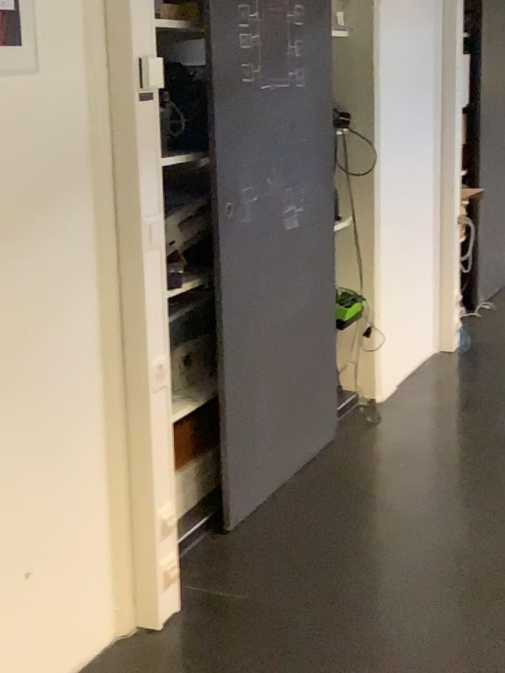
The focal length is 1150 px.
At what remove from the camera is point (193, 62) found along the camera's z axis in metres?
3.48

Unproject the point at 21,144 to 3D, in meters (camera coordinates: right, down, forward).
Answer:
(-0.51, -0.43, 2.57)

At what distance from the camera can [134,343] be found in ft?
9.87

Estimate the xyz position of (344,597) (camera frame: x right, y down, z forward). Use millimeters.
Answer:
(266, 744, 3314)

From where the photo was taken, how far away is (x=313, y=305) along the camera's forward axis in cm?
428

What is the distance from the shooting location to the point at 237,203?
3.84 metres

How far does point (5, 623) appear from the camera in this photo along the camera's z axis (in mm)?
2658

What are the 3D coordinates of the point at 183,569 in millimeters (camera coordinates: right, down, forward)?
(-212, 717, 3570)

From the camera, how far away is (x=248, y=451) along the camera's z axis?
400cm

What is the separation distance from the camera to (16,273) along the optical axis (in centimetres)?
260

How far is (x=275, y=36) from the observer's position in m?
3.89

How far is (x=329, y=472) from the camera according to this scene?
437cm
